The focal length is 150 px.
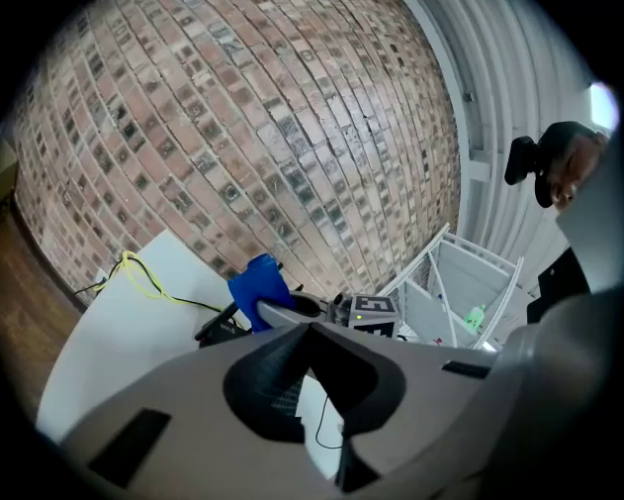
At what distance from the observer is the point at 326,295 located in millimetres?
731

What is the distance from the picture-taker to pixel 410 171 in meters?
0.61

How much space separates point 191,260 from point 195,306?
155 millimetres

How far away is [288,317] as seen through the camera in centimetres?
18.6

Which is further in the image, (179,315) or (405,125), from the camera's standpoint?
(405,125)

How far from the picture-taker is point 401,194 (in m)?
0.65

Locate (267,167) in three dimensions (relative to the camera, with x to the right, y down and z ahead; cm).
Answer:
(-12.8, -23.7, 38.9)

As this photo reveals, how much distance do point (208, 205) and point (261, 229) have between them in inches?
6.91

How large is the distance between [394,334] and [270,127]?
0.53 metres

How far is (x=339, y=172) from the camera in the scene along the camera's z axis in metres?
0.48

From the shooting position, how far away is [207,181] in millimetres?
338

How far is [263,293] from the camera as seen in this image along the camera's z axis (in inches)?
7.80

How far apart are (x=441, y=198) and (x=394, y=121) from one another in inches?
27.16

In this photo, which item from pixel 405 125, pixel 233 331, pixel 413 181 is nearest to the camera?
pixel 233 331

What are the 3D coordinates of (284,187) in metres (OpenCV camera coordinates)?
(-0.085, -0.191, 0.433)

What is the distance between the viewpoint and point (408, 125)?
49.1cm

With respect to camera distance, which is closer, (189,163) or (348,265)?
(189,163)

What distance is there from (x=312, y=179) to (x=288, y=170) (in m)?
0.09

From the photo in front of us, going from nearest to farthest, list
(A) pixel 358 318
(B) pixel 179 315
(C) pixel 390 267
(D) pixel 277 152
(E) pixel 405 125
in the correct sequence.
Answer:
(A) pixel 358 318, (B) pixel 179 315, (D) pixel 277 152, (E) pixel 405 125, (C) pixel 390 267

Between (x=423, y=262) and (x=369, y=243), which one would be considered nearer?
(x=369, y=243)

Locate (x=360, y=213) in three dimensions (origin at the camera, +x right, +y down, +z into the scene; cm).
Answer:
(20.0, -15.1, 59.1)

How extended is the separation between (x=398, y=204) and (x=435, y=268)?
487 millimetres

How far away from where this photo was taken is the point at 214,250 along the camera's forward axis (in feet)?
1.40
